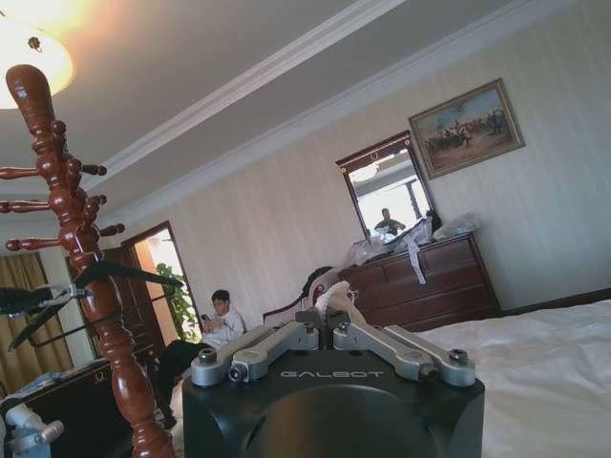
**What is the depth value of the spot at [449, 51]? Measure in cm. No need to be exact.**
328 cm

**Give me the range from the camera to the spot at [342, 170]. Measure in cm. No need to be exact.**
372 cm

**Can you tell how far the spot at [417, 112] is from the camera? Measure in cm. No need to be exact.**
343 cm

